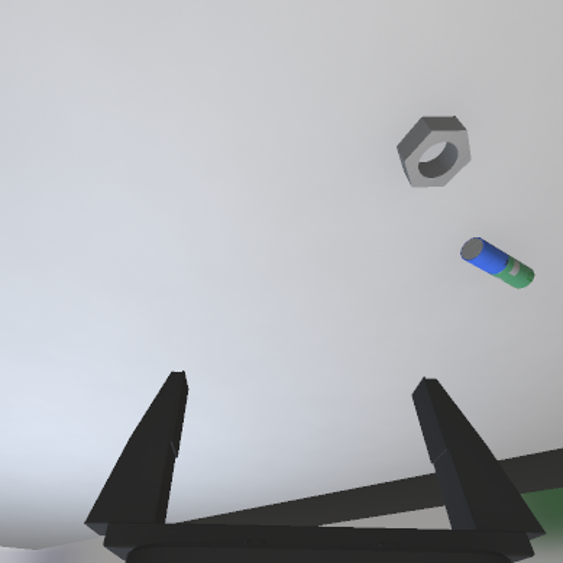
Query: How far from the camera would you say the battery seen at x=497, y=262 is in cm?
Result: I'd estimate 22.4 cm.
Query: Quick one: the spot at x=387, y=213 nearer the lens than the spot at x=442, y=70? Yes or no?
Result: no
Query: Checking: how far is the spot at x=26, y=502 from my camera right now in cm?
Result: 57.2 cm.
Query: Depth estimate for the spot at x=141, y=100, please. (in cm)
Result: The camera is 15.8 cm from the spot at x=141, y=100.
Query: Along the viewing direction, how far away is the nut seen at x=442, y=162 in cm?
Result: The depth is 18.4 cm.
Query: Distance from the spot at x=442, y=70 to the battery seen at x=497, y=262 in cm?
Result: I get 11.2 cm.
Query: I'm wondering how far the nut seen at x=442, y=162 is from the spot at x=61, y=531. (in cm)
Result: Somewhere around 101.4 cm.
